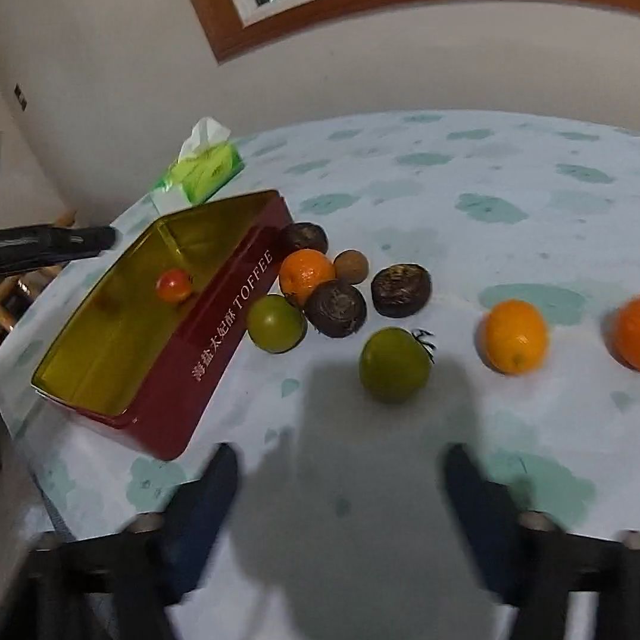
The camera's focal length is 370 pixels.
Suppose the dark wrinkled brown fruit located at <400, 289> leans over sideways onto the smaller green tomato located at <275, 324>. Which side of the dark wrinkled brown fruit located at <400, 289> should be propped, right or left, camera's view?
Left.

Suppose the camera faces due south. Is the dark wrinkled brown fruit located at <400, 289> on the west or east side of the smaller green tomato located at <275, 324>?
West.

